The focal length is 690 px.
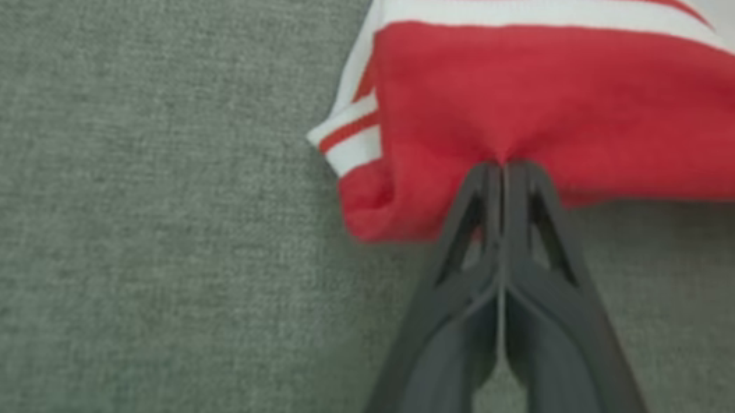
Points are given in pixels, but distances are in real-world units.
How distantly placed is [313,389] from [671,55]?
82 mm

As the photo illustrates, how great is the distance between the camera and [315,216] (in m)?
0.130

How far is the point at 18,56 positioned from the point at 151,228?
0.144 feet

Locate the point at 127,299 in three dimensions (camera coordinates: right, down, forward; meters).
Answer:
(-0.039, 0.015, 0.122)

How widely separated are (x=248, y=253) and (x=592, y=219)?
0.067 meters

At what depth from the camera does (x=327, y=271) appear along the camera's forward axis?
12.6 cm

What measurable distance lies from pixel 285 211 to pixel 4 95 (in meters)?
0.055

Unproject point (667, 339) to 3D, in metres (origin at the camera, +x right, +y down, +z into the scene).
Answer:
(0.059, 0.027, 0.132)

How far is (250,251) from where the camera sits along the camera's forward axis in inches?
5.00

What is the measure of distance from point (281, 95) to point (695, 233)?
91 mm

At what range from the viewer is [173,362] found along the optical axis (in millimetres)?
119

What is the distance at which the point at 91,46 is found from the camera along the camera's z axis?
0.458 ft

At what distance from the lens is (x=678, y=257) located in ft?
0.447

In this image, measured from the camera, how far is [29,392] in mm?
115

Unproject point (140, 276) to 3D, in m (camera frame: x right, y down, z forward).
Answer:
(-0.037, 0.011, 0.124)

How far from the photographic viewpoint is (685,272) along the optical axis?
0.136m

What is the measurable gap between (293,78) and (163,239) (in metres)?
0.040

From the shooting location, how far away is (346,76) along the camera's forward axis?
0.144m
